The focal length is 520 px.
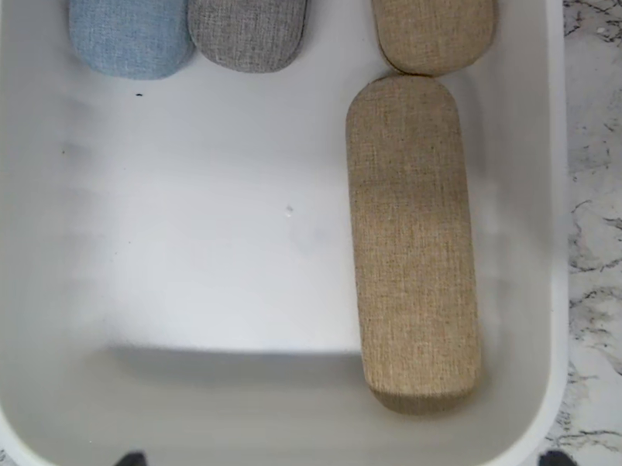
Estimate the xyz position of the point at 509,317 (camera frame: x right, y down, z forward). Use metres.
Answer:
(0.101, 0.039, 0.259)

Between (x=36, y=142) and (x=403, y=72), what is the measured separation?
0.188 metres

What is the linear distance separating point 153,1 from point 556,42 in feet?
0.638

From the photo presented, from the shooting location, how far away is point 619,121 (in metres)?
0.289

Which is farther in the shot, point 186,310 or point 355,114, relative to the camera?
point 186,310

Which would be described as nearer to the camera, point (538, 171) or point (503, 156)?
point (538, 171)

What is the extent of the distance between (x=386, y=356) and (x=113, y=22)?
0.676ft

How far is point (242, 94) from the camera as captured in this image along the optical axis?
295mm

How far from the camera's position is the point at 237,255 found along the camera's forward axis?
295 mm

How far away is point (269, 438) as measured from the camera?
0.836 ft

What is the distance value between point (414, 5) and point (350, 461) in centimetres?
20.6

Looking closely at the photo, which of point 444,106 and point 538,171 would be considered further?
point 444,106

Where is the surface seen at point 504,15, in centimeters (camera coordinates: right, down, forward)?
(10.2, -10.7, 26.1)

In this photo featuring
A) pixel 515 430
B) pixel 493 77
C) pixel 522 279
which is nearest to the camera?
pixel 515 430

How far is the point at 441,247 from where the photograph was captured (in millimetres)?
256

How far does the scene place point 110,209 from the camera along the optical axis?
29.8 cm

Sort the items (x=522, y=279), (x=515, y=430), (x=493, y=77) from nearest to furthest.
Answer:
(x=515, y=430) < (x=522, y=279) < (x=493, y=77)

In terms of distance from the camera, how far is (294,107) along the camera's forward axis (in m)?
0.294

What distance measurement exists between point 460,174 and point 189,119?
152 millimetres

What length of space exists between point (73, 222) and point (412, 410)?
0.200m

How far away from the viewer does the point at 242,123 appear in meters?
0.295

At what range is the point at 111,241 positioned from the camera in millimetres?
298

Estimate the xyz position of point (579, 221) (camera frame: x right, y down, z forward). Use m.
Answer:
(0.156, -0.007, 0.290)
